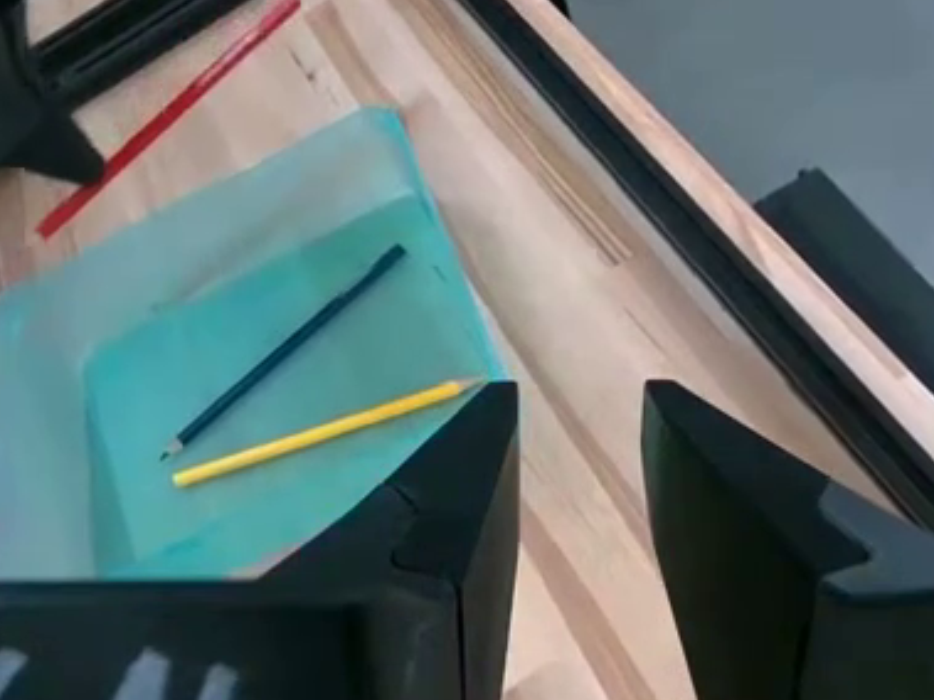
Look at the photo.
Query: Counting pixel rows from the top of the image, which of the yellow pencil at pixel (x=237, y=464) or the dark pencil at pixel (x=353, y=292) has the higher row index?
Result: the yellow pencil
Query: After a vertical flip of this frame, where would the yellow pencil at pixel (x=237, y=464) appear: left or right?
Result: left
Query: Suppose the photo fades out column by column, beginning on the right. Is the yellow pencil at pixel (x=237, y=464) gone before the middle of the picture?
Result: no
Query: Seen from the camera, would moving leftward make the gripper's sideways miss of the dark pencil at pixel (x=353, y=292) worse?
Result: no
